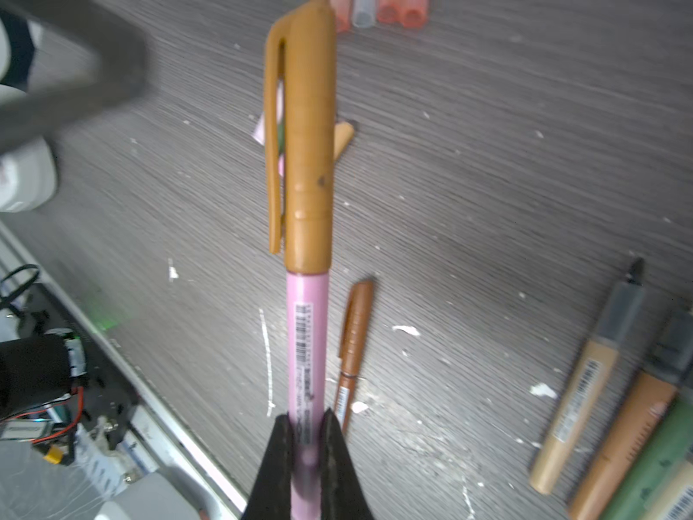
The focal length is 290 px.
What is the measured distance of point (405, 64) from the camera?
0.196 m

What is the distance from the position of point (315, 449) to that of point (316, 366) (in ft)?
0.081

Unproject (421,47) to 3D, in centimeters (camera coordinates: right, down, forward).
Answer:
(4.6, -12.6, 19.4)

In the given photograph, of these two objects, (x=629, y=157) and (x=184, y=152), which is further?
(x=184, y=152)

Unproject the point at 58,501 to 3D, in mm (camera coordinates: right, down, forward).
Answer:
(-319, 252, 278)

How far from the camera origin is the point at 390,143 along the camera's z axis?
0.198 metres

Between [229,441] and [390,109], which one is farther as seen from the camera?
[229,441]

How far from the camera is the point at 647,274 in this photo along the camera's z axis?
0.166 meters

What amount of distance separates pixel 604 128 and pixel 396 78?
114 mm

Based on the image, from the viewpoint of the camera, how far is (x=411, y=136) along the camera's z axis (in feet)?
0.639

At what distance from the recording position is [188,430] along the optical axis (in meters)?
0.241

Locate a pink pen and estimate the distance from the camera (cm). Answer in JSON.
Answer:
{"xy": [307, 332], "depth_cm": 7.8}

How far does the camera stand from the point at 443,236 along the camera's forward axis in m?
0.189

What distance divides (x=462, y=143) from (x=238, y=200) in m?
0.164

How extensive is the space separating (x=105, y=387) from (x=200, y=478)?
0.413 feet

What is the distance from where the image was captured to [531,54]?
7.05 inches

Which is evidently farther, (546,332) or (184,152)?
(184,152)

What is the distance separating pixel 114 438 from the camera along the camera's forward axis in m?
0.250
